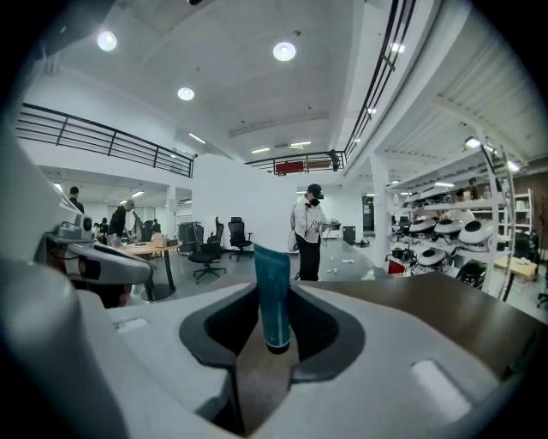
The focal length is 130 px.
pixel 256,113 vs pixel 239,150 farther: Pixel 239,150.
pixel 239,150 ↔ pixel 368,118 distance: 7.31 m.
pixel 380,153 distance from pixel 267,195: 2.92 m.
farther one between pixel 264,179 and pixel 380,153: Pixel 264,179.
